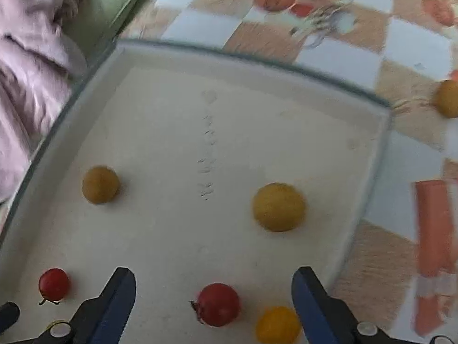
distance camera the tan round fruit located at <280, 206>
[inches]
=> About 5.4 inches.
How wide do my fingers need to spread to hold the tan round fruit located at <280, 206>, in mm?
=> About 27 millimeters.
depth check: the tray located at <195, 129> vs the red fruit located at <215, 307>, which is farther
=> The tray.
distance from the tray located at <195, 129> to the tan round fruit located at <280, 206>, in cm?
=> About 8.5 centimeters.
